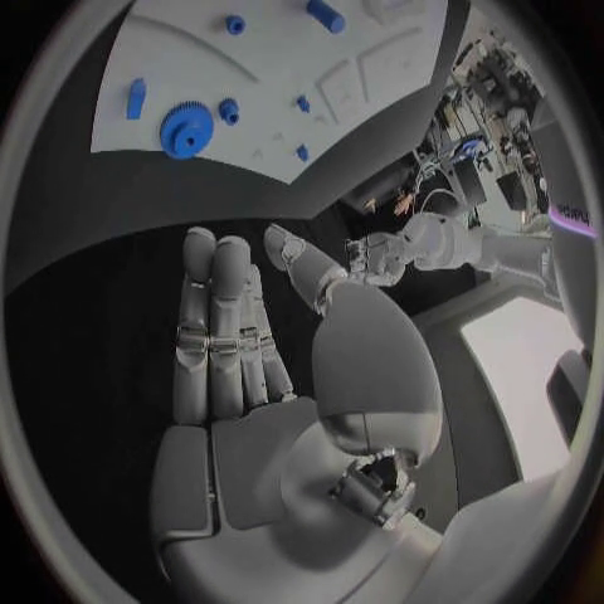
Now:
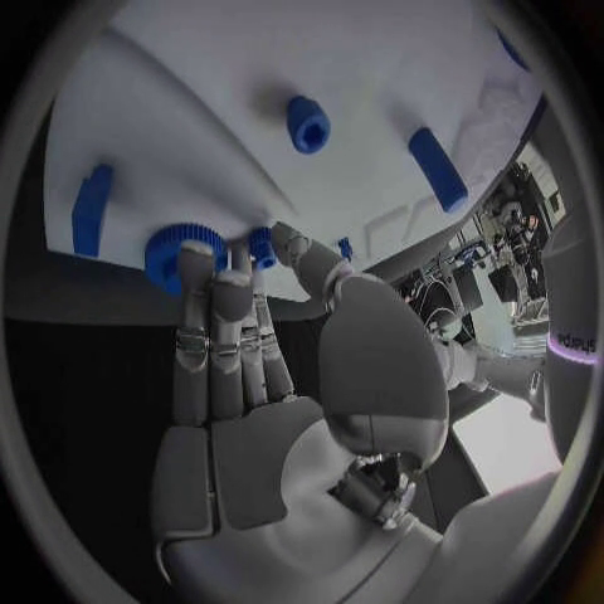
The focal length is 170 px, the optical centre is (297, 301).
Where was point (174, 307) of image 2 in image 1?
[180, 195]
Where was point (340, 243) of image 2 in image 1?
[299, 101]
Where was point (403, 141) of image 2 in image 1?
[305, 11]
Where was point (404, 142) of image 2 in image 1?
[306, 11]
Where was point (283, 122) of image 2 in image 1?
[227, 28]
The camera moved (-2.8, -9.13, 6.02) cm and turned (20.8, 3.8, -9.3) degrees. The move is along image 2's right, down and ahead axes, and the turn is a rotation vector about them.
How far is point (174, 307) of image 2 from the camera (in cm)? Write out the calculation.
Match in image 1: (180, 195)
Lens distortion: too large to triangulate
Estimated depth ≈ 18.9 cm
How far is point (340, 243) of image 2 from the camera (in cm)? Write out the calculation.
Match in image 1: (299, 101)
Lens distortion: too large to triangulate
Estimated depth ≈ 17.8 cm
